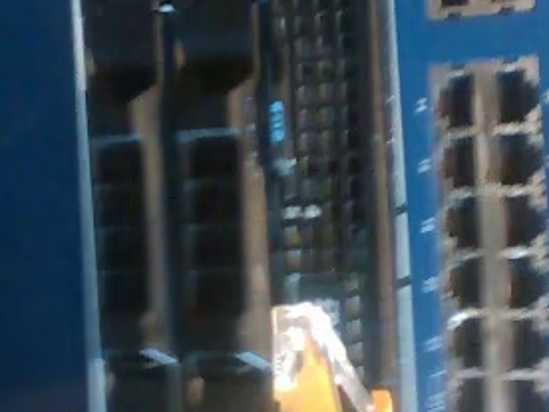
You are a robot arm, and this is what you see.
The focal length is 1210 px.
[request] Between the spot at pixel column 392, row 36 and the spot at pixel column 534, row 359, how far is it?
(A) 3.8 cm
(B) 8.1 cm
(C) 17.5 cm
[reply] B
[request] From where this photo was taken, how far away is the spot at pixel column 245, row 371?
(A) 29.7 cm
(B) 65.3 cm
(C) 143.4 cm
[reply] A
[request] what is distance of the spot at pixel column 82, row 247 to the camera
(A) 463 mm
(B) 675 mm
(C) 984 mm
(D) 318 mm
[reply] D
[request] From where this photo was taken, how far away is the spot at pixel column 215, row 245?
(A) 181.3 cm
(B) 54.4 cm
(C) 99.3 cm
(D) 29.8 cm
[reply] D
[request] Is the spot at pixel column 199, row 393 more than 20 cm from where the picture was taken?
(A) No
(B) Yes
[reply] B
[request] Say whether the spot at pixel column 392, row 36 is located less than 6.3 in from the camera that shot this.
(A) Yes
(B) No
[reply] B
